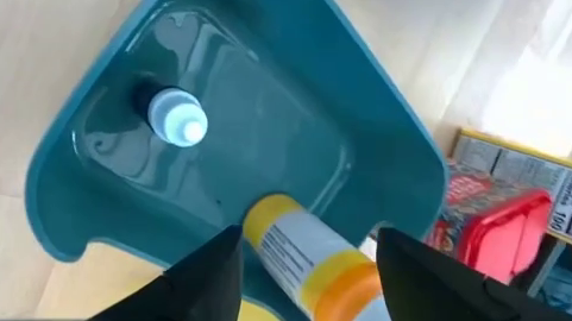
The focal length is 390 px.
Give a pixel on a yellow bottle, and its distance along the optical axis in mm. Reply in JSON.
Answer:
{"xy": [309, 269], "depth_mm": 153}

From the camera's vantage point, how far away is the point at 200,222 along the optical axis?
181 mm

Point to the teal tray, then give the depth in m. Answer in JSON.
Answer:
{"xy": [256, 121], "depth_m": 0.182}

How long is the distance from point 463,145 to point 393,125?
125 millimetres

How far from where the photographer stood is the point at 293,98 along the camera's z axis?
0.187 metres

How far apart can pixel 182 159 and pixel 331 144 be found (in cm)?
8.0

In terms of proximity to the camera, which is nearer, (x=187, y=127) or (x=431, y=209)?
(x=187, y=127)

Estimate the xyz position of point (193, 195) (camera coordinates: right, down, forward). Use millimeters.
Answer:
(-43, 16, 176)

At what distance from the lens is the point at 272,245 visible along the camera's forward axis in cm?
17.3

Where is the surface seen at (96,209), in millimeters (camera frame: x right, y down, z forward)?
(-65, 17, 131)

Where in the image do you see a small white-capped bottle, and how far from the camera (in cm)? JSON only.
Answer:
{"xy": [177, 118], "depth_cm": 11.8}

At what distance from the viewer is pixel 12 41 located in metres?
0.127

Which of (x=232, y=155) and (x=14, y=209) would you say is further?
(x=232, y=155)

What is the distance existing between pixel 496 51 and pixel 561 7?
0.241 ft

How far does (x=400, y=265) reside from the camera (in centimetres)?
9.0

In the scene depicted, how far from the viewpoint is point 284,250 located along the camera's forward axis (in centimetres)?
16.6

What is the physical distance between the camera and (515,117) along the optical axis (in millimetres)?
305

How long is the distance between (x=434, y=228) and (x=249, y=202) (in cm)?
9.1

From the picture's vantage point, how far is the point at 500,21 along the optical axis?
0.841 feet

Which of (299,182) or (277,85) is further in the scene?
(299,182)
